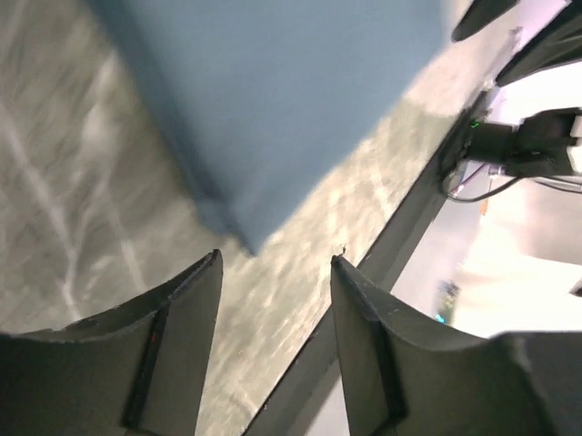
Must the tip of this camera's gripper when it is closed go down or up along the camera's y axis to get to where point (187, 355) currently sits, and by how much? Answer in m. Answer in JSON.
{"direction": "down", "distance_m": 0.020}

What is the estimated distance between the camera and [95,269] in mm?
152

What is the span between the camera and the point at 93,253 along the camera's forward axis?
0.149m

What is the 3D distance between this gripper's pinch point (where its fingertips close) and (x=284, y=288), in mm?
133

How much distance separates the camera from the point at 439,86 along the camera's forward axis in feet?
1.377

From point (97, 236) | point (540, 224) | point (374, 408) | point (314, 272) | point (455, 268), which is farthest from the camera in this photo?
point (540, 224)

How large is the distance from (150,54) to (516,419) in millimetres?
158

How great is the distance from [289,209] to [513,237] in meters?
1.138

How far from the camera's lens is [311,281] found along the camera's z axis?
1.016 ft

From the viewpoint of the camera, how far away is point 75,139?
5.16 inches

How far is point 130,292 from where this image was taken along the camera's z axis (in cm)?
16.9

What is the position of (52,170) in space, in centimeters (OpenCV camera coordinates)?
(-8.6, -1.8, 12.8)

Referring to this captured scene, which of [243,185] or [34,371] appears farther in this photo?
[243,185]

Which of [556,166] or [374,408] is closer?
[374,408]

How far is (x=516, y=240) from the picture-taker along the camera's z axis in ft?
3.655

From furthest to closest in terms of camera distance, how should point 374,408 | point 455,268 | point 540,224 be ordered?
point 540,224
point 455,268
point 374,408

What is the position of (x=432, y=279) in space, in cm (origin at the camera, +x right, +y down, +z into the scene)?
(28.4, 11.8, 70.6)

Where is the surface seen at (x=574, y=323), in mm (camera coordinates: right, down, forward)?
(890, 324, 1101)

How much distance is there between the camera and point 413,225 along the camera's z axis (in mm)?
485

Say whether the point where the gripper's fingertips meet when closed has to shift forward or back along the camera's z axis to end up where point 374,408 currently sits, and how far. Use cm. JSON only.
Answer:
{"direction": "back", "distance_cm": 7.9}

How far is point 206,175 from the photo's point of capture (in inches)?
6.52

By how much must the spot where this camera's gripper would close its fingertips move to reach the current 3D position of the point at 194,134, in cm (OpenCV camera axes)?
(-3.6, -5.5, 0.6)

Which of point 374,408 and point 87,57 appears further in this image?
point 87,57

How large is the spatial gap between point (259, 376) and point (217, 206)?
0.571ft

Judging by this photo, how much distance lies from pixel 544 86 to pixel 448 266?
0.416 m

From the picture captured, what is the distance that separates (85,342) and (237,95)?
0.443 ft

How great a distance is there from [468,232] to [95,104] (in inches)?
36.53
